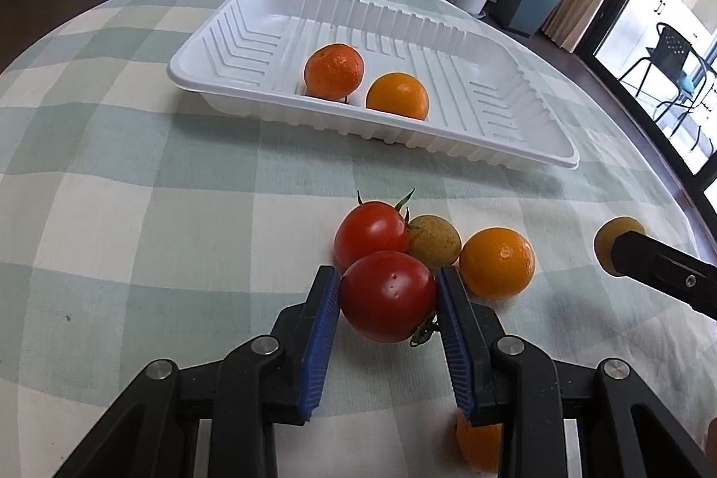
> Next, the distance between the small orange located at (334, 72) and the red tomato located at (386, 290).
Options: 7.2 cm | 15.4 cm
15.4 cm
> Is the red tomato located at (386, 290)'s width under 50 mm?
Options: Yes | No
Yes
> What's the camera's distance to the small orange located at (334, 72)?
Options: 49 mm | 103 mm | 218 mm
218 mm
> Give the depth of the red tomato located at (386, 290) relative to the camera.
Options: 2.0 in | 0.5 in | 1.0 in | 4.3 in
4.3 in
